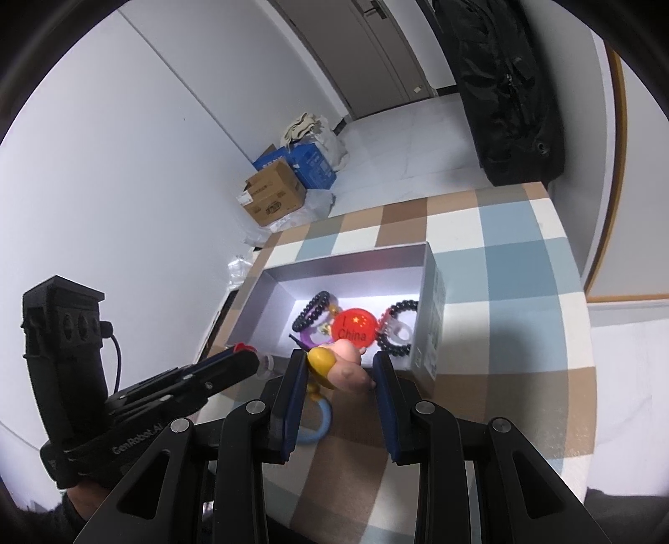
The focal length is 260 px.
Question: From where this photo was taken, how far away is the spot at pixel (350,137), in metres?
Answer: Approximately 1.86 metres.

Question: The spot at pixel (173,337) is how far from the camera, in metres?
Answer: About 0.90 metres.

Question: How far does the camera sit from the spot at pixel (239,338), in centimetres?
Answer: Maybe 24 centimetres.

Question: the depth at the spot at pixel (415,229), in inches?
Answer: Its depth is about 11 inches.

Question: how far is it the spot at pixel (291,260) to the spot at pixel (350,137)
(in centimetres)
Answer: 193 centimetres

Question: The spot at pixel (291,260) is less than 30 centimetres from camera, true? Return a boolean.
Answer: false

